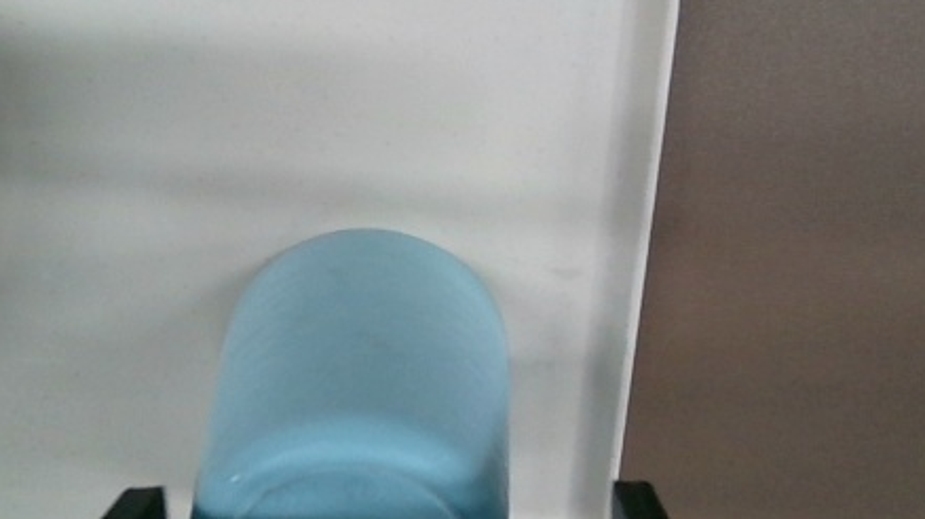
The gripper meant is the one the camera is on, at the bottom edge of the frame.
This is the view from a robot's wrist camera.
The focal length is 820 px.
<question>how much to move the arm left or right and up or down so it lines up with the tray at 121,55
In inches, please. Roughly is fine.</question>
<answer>3 inches left / 4 inches up</answer>
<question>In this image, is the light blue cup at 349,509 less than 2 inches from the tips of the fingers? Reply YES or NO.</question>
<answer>YES</answer>
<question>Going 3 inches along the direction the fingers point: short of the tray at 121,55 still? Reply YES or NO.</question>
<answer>NO</answer>
